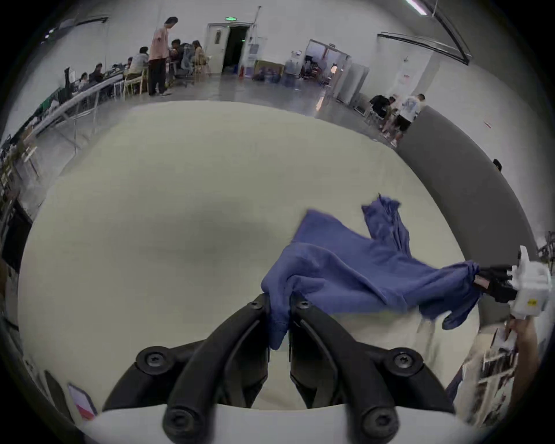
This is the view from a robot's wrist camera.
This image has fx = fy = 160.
> At what distance from the camera does the surface at (x=334, y=112) appear? A rough figure will do.
3372 mm
> Which is the closer of the two, the surface at (x=287, y=79) or the surface at (x=178, y=229)?
the surface at (x=178, y=229)
> Camera-to-surface at (x=200, y=255) range? A rough figure will do.
252 mm
> Give me the range from the camera to the surface at (x=406, y=197). A rough figure will do.
582 mm
> What is the depth value of the surface at (x=412, y=286)? A rough figure will do.
276 mm
> Tell me if the surface at (x=298, y=106) is nearer to the camera than 2000 mm.
no
> What's the as-the-crow-flies distance from the surface at (x=178, y=229) to the surface at (x=406, y=197)? A rough figure will do.
826 mm
